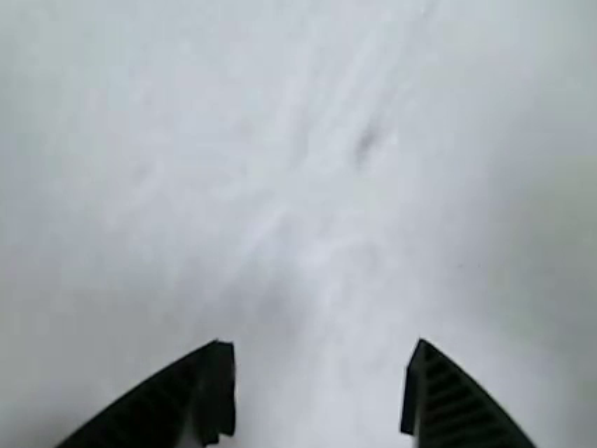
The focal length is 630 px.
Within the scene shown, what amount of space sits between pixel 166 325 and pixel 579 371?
111mm

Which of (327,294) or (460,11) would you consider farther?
(460,11)

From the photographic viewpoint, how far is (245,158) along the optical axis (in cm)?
19.1

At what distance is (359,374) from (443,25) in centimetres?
12.0

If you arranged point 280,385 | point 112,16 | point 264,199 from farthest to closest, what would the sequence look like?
point 112,16 → point 264,199 → point 280,385

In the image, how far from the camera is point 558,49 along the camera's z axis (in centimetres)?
21.5

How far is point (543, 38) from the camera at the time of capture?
216 mm

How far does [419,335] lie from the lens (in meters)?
0.171

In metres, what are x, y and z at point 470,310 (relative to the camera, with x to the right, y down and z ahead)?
(0.047, 0.024, 0.175)

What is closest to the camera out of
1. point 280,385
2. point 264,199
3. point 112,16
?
point 280,385

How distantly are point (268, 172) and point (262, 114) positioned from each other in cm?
2.1

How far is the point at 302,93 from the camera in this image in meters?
0.202

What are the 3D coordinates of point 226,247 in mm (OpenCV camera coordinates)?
(-21, 7, 179)

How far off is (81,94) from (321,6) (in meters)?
0.084

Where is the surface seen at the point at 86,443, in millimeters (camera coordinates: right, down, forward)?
(-33, 34, 96)

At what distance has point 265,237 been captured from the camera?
0.592ft

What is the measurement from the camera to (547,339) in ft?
0.568

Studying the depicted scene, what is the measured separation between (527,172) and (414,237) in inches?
1.63

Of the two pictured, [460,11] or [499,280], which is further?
[460,11]

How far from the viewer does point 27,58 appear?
7.95 inches

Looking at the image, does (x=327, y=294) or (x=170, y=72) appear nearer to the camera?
(x=327, y=294)

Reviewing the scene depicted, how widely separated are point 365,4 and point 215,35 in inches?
2.02

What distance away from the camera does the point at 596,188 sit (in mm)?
194
